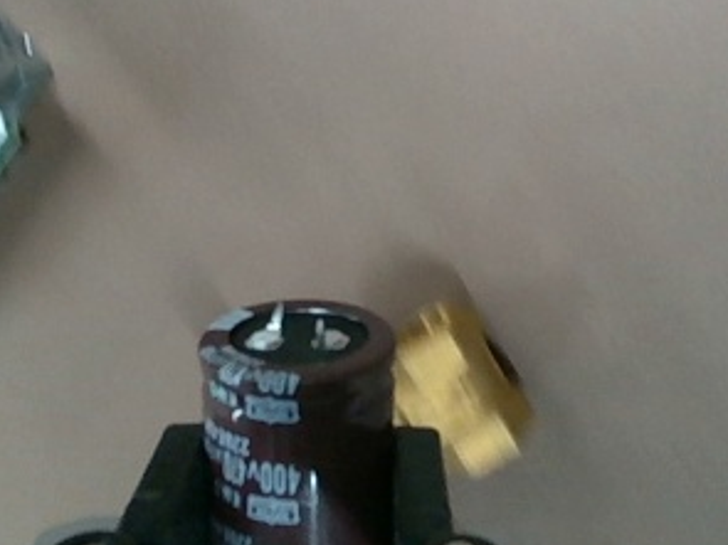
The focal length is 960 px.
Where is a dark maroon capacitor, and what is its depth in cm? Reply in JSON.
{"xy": [297, 371], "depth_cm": 13.4}
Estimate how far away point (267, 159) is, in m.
0.25
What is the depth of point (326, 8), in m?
0.24
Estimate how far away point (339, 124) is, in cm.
24.3
